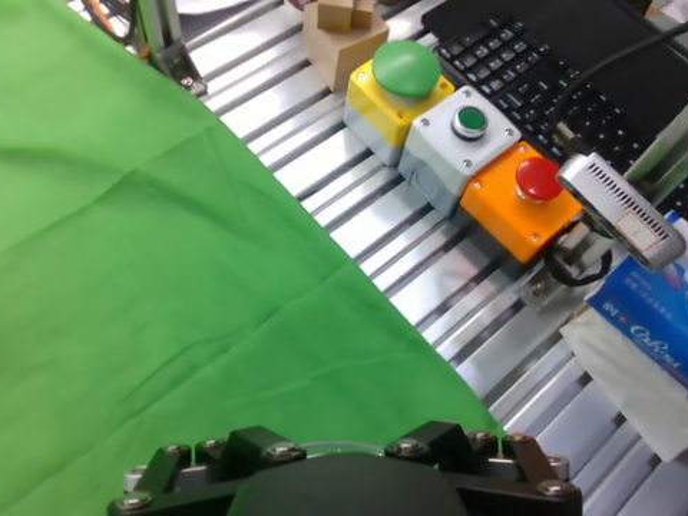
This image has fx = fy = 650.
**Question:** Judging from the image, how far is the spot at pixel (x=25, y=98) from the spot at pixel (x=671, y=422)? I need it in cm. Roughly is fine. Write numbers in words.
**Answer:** sixty-two centimetres

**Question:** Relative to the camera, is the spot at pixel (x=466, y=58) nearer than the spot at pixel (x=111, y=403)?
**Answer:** no

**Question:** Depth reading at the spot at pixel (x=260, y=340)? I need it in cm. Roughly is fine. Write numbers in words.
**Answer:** fifty-two centimetres

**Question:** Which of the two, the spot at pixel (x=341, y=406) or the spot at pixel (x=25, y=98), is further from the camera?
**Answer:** the spot at pixel (x=25, y=98)

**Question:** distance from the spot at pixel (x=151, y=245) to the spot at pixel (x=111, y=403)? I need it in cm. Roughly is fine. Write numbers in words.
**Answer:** thirteen centimetres

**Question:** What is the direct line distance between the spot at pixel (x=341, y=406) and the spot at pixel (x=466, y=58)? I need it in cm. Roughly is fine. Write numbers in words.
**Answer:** thirty-seven centimetres

